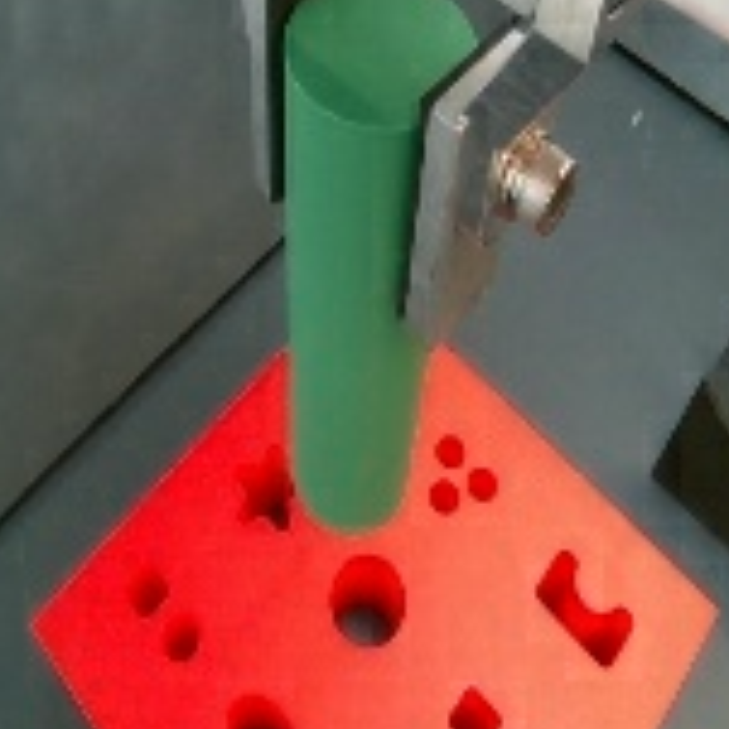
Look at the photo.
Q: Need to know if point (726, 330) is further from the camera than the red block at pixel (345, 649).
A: Yes
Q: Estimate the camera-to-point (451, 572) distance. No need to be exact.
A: 36 centimetres
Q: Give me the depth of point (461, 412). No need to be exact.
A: 40 centimetres
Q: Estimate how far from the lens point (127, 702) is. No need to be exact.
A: 33 centimetres
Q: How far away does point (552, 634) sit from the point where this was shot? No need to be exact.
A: 35 centimetres
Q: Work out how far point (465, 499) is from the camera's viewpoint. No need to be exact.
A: 38 centimetres
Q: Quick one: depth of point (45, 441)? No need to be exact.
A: 42 centimetres
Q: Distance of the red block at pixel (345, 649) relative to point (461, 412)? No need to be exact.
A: 11 centimetres
